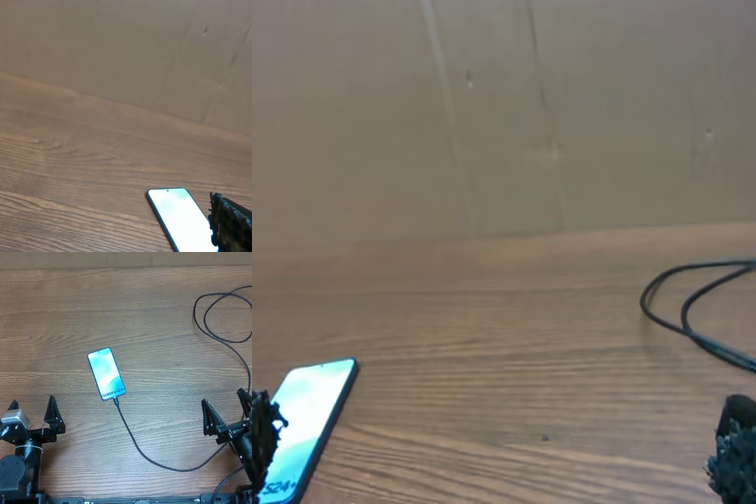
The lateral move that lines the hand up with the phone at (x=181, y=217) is 108 mm to the right.
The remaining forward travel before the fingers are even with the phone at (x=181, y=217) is 160 mm.
